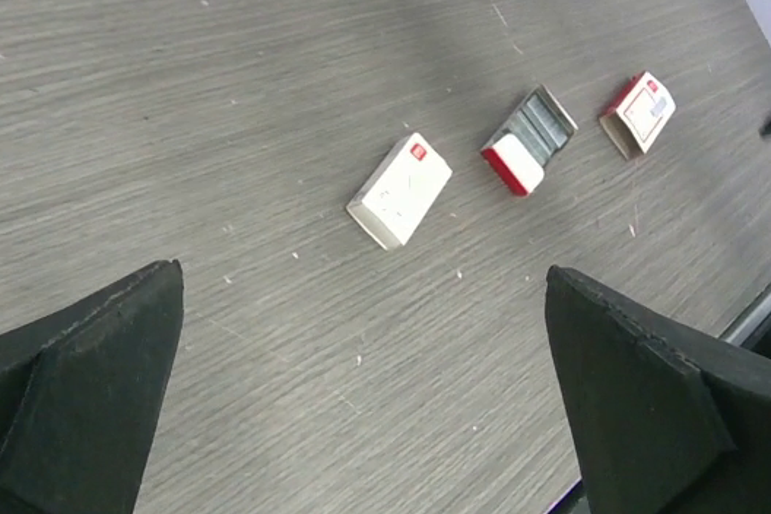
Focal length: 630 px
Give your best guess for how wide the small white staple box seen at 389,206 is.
To grasp the small white staple box seen at 389,206, the gripper must open about 3.3 cm.
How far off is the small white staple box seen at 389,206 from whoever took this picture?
The distance from the camera to the small white staple box seen at 389,206 is 30.6 cm.
